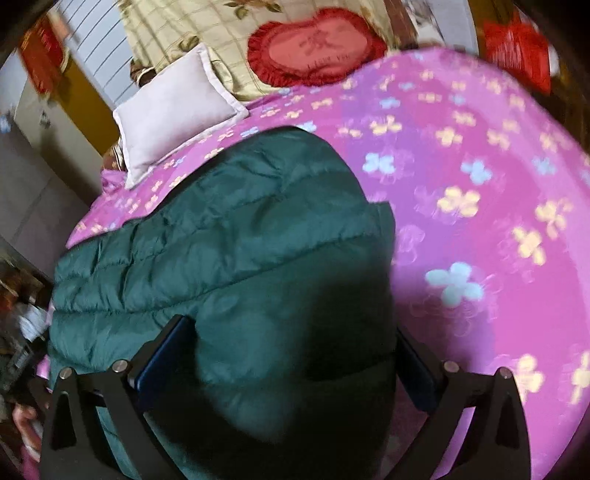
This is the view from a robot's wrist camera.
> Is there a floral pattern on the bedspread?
Yes, there is.
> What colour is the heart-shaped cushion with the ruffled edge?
Red
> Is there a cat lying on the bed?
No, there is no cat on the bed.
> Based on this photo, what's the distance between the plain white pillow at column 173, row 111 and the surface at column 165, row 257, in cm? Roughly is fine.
60 cm
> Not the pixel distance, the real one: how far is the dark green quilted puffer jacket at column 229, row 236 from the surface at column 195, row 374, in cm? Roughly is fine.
7 cm
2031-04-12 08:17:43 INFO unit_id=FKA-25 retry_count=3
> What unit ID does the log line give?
The log line gives the unit ID as FKA-25.
